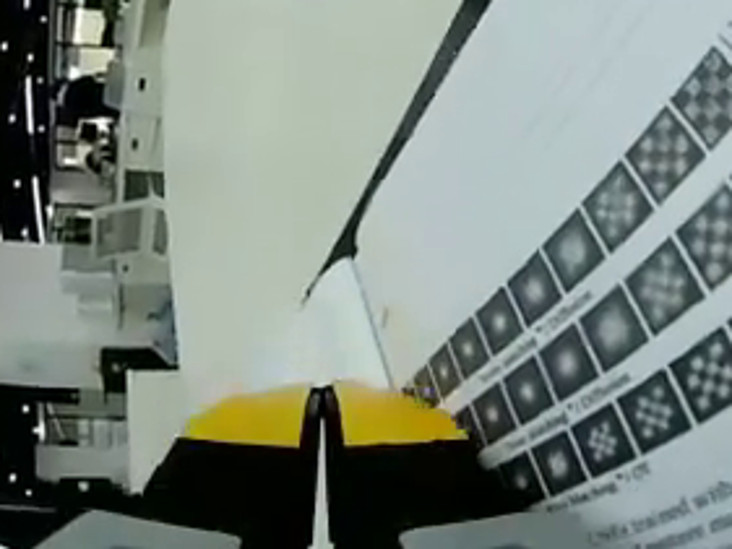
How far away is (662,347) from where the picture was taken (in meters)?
0.07

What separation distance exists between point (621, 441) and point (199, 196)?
1.476 feet

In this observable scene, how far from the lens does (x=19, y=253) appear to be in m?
3.90

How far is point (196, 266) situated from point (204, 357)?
8.3 centimetres

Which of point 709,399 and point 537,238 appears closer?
point 709,399

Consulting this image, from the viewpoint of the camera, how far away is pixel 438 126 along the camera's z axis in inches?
4.56

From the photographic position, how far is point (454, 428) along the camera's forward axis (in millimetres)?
101

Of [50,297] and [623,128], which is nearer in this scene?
[623,128]

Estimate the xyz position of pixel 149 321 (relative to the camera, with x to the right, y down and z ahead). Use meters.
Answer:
(-1.606, 0.404, 3.935)

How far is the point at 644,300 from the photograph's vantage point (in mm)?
71

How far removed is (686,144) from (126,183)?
3.04 meters

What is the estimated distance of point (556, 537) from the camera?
66 mm

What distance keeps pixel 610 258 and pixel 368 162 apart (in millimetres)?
103

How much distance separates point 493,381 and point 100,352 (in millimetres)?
4474

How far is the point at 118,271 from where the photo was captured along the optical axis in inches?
125.09

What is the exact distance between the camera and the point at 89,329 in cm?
385.0

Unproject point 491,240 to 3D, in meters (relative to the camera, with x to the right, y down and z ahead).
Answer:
(0.023, -0.006, 0.102)

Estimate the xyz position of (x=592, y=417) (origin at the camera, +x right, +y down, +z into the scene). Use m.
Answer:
(0.035, 0.024, 0.079)

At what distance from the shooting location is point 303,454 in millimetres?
89

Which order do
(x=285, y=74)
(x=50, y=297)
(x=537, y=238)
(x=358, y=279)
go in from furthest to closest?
(x=50, y=297)
(x=285, y=74)
(x=358, y=279)
(x=537, y=238)

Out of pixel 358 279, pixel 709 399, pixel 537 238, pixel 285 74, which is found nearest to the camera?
pixel 709 399

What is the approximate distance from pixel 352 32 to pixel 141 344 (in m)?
4.22

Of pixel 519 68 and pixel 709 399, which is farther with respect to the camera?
pixel 519 68
